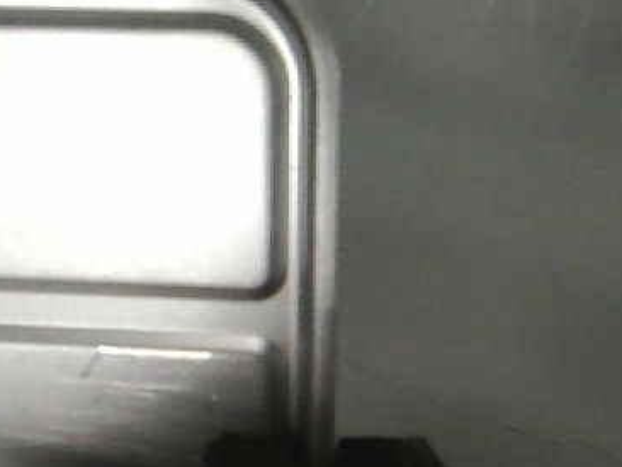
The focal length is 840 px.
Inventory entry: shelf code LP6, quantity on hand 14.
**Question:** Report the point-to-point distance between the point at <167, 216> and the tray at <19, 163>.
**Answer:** About 2.1 cm.

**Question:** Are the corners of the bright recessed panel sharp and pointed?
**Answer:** No, they're rounded.

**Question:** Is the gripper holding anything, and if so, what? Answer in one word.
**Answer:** Nothing

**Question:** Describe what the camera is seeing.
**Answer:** A shiny silver tray-like object with recessed sections and a raised rim fills the left side of the view. To its right is a plain dark grey surface with a thin, crack-like line near the bottom. Two dark shapes, probably the gripper's finger tips, show at the bottom edge.

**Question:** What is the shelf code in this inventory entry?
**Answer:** The shelf code is LP6.

